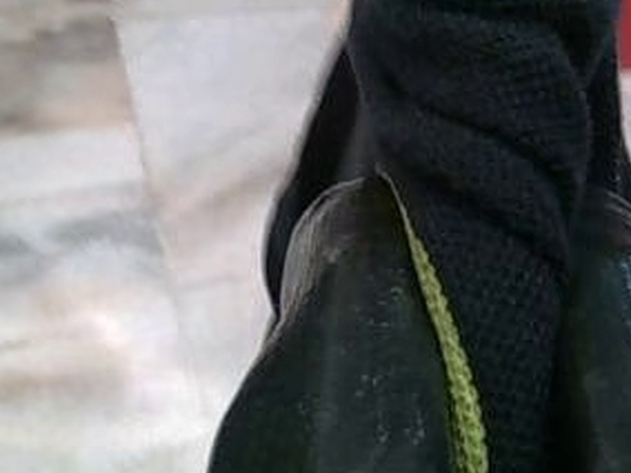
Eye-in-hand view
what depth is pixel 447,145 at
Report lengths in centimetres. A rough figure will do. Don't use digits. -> seven centimetres
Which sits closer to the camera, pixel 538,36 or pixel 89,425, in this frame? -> pixel 538,36
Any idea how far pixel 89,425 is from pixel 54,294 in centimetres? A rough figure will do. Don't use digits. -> eighteen centimetres
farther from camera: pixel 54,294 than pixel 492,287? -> yes
